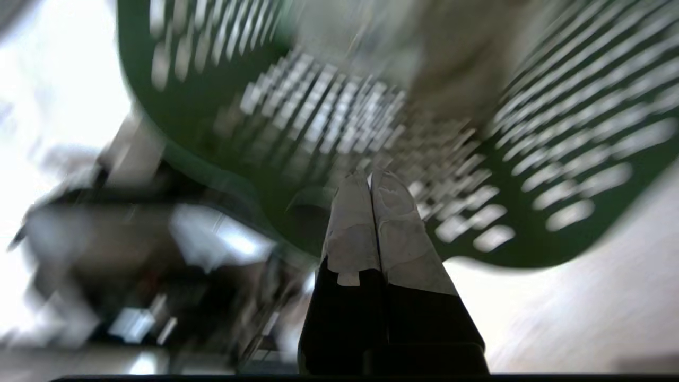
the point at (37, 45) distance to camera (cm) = 54.4
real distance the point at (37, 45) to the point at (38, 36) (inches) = 0.6
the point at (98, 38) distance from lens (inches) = 21.2
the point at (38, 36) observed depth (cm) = 53.8
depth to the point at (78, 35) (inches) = 21.1
